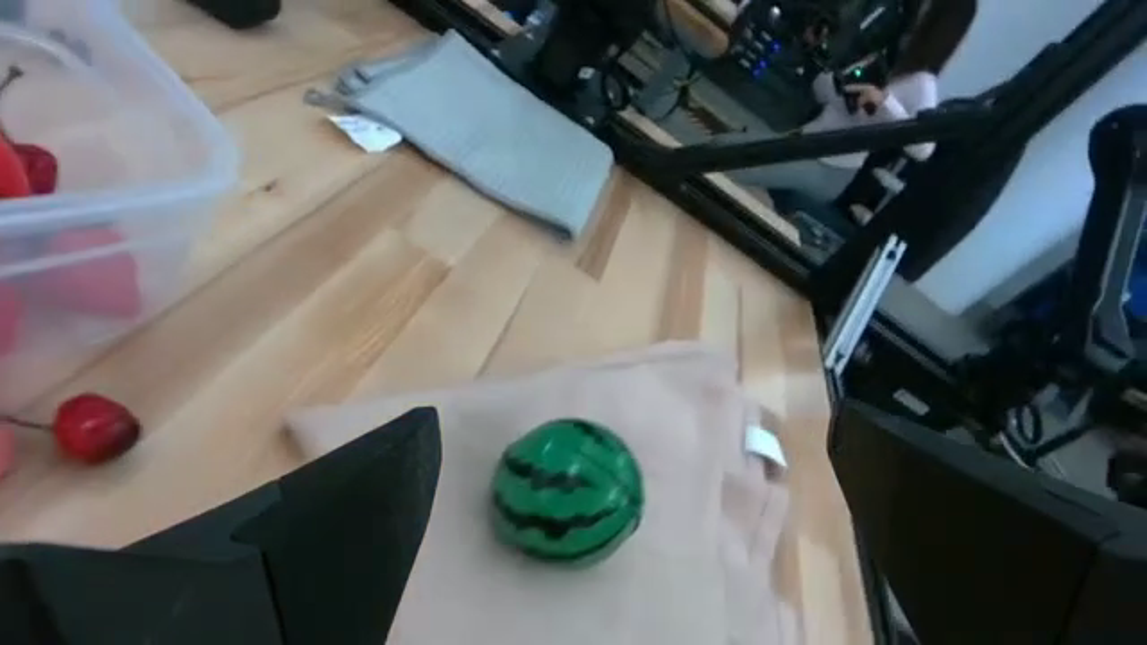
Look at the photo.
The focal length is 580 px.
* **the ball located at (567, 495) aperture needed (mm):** 58
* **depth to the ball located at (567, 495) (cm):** 21.3
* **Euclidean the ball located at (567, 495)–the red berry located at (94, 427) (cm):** 15.1
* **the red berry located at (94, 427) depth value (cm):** 17.4
